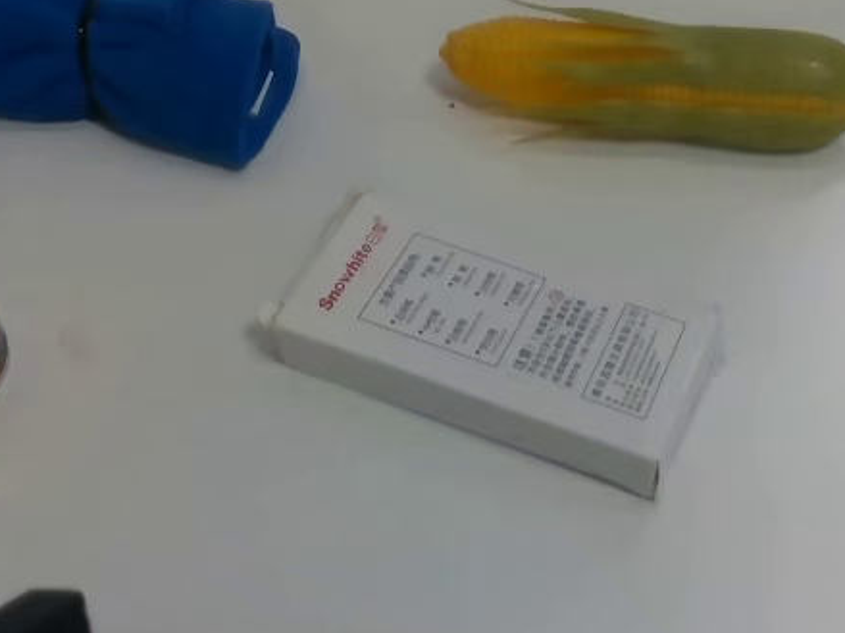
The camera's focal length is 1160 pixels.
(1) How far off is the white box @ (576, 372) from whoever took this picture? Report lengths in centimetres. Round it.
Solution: Around 42 cm.
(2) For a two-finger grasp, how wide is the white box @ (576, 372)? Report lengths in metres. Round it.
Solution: It measures about 0.07 m.
